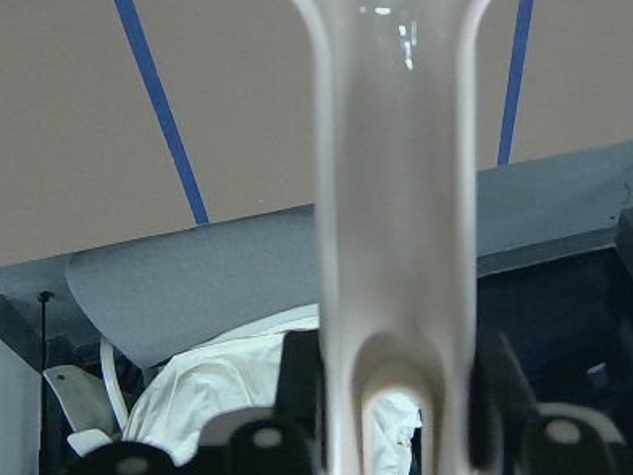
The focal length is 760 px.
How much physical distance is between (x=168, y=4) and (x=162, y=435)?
1091 mm

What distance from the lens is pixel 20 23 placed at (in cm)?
41.3

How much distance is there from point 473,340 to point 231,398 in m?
1.283

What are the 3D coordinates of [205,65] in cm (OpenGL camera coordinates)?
(-6.8, 10.5, -45.8)

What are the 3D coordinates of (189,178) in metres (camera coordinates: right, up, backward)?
(-0.089, 0.042, -0.536)

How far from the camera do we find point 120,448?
0.353 feet

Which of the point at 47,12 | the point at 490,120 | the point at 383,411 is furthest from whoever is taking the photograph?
the point at 490,120

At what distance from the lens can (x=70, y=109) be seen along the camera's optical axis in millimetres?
466

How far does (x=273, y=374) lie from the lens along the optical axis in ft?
4.596

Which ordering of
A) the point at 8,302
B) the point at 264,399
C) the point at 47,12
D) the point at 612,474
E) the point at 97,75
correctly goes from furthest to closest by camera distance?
the point at 8,302 → the point at 264,399 → the point at 97,75 → the point at 47,12 → the point at 612,474

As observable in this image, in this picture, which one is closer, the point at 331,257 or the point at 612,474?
the point at 612,474

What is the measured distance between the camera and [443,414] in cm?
15.1

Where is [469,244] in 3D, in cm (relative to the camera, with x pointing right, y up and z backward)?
(3.1, -0.1, -15.2)

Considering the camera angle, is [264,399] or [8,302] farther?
[8,302]

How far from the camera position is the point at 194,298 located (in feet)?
4.383

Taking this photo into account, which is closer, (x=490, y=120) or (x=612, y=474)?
(x=612, y=474)

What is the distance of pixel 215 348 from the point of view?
1441 millimetres

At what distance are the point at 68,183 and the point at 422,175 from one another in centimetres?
41.1

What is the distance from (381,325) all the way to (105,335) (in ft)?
4.204

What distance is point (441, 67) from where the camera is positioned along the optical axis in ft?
0.489

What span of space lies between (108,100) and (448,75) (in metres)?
0.358

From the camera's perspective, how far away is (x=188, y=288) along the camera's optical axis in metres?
1.311

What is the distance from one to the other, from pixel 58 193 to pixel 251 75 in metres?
0.162
